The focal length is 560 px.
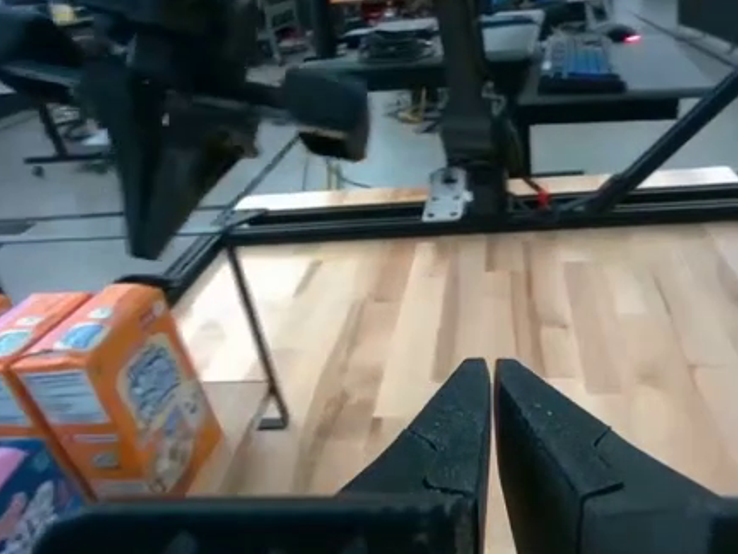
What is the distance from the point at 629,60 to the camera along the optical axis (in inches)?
44.91

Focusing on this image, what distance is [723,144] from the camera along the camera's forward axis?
2.794 m

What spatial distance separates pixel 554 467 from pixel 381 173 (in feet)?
10.490

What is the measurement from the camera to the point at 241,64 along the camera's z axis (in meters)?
0.284

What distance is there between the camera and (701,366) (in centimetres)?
43.4

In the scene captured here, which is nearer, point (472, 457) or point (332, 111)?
point (472, 457)

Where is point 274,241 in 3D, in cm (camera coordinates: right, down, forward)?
(-12.5, -4.7, 77.7)

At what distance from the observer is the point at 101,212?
3.428m

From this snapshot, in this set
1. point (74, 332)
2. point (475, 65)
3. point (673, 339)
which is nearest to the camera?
point (74, 332)

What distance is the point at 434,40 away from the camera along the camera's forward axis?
1.113 m

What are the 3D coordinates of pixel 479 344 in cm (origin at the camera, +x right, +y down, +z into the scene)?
(10.5, 6.4, 51.5)

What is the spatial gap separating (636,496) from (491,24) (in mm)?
1393

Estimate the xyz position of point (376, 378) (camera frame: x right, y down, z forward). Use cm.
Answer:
(0.9, 9.2, 50.0)

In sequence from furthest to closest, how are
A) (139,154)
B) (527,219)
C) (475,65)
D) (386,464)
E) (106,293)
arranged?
(527,219) > (475,65) > (106,293) > (139,154) > (386,464)

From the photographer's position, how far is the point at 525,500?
77mm

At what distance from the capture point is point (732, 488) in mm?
336

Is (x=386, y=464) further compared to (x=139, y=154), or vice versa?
(x=139, y=154)

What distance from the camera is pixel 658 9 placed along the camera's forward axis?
5075mm

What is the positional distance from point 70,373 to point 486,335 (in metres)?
0.346

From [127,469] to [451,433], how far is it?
31.4 centimetres

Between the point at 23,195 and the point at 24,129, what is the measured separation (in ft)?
6.299

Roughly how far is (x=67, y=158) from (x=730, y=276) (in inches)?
179.83

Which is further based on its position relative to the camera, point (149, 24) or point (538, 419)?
point (149, 24)
